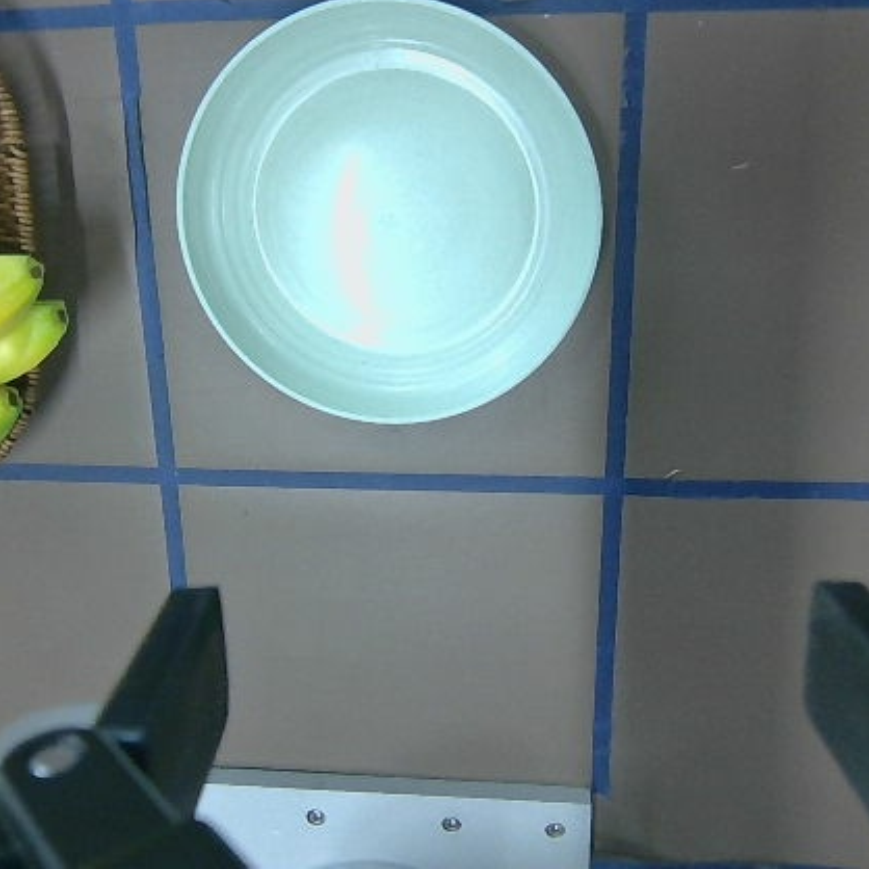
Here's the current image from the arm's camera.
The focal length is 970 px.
How wide should I open the fingers to get around the plate near (393, 213)? 198 mm
Looking at this photo, what's the depth of the plate near (393, 213)? 468 mm
